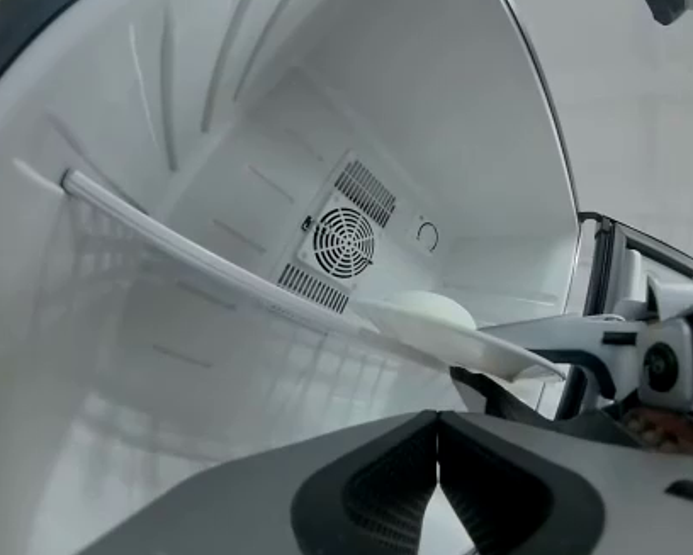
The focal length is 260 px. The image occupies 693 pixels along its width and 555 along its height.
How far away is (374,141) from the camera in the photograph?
0.997 feet

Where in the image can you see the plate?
[450, 331]

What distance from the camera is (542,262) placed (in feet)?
0.87

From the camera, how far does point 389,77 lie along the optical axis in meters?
0.21

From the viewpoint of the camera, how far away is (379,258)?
336 mm

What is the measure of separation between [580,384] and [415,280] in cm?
26.0

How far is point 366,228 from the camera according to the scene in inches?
12.48

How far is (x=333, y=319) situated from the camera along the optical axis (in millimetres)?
115

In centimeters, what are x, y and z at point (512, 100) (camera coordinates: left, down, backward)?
(-13.3, -16.1, -16.9)

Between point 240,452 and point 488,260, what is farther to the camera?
point 488,260

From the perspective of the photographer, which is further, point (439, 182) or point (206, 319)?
point (439, 182)

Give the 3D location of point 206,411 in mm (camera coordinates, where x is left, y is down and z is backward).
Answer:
(145, 128, -238)

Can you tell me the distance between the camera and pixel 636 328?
7.2cm

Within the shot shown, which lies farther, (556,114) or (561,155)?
(561,155)

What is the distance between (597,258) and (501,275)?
5.05 inches

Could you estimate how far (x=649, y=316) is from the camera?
7.9 centimetres

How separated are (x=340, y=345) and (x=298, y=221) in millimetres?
155

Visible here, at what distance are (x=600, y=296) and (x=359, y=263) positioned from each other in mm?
293
